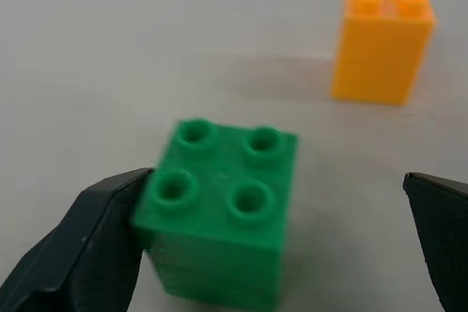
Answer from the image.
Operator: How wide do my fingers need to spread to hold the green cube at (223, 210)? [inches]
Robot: About 1.3 in across.
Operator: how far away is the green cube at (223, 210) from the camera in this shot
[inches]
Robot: Roughly 3.1 in.
